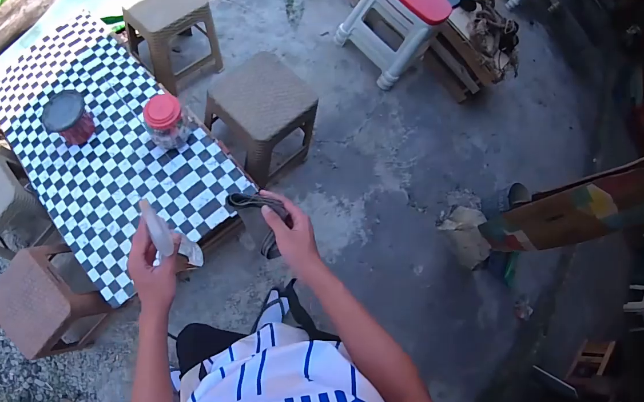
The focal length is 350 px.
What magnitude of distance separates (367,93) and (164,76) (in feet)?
3.355

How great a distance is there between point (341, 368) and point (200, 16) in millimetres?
1331

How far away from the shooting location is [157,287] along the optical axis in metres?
0.466

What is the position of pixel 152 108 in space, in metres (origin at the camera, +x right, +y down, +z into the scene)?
(-0.470, -0.276, 0.896)

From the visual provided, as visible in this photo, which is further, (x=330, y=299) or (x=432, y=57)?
(x=432, y=57)

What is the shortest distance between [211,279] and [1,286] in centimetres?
87.0

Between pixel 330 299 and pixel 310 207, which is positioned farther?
pixel 310 207

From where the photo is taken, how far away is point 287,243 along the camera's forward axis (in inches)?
20.97

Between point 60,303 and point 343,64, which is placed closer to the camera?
point 60,303

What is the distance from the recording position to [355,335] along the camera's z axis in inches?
19.00

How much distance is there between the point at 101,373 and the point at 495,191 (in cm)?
229.6

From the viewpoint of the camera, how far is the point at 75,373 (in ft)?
3.629

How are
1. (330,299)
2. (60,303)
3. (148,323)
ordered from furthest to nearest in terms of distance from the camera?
(60,303) → (330,299) → (148,323)

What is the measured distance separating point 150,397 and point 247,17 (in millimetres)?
1865

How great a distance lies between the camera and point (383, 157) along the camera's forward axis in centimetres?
174.9

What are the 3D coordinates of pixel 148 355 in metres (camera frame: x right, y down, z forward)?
(-0.238, 0.220, 0.418)

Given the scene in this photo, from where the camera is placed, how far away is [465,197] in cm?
187.8

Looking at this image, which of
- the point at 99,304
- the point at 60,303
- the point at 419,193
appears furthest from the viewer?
the point at 419,193

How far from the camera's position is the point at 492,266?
1737 millimetres

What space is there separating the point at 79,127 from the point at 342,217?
3.806 feet

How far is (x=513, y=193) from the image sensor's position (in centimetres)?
163.9

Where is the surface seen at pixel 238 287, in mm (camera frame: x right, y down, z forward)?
(-352, 369, 1443)

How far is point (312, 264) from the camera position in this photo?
0.531 m
